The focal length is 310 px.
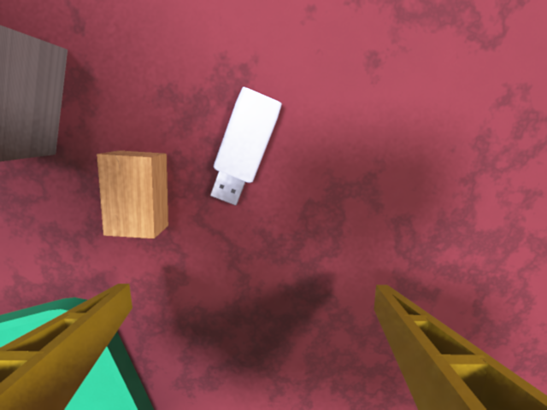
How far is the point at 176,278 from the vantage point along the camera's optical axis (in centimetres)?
15.1

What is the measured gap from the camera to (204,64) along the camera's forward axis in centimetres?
12.6

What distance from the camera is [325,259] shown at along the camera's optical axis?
0.147 metres

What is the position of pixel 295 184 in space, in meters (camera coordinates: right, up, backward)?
(0.010, 0.009, -0.138)

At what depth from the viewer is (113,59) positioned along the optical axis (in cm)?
12.6

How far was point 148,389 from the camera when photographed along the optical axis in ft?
0.549

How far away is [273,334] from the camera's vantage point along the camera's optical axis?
0.518ft

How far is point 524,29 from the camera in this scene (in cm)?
12.2

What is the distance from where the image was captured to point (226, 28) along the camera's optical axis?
0.403 ft

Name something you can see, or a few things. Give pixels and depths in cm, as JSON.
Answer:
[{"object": "plug", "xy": [244, 143], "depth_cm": 12.5}, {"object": "block", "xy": [133, 193], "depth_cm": 12.3}]

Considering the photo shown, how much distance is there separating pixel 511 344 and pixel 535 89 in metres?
0.124

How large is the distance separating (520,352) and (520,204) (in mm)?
80

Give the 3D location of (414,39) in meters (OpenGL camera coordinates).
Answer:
(0.056, 0.066, -0.123)

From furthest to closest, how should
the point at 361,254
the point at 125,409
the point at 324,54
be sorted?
1. the point at 125,409
2. the point at 361,254
3. the point at 324,54

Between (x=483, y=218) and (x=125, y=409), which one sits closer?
(x=483, y=218)

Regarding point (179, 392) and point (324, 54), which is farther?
point (179, 392)

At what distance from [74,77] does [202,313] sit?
12.0cm

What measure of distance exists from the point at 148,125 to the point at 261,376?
0.454ft
